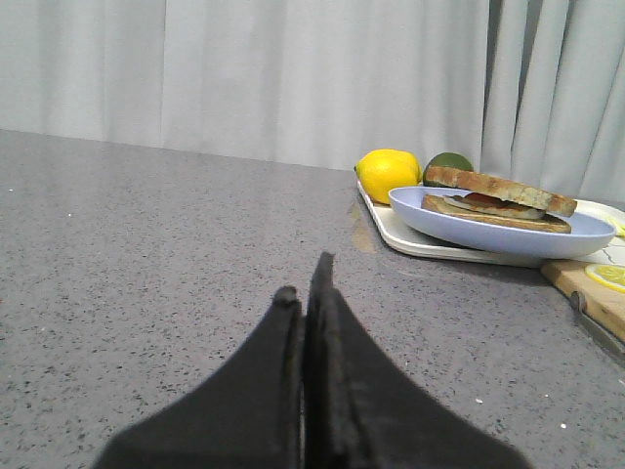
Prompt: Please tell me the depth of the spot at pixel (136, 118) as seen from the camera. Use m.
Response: About 0.770 m from the camera.

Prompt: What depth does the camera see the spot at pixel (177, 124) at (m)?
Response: I'd estimate 0.771 m.

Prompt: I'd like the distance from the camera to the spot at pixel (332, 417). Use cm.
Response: The spot at pixel (332, 417) sits about 7.2 cm away.

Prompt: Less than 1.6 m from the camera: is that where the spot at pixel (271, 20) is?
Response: Yes

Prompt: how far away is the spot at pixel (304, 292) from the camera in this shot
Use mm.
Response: Close to 365 mm.

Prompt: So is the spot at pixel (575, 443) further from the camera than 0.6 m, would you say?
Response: No

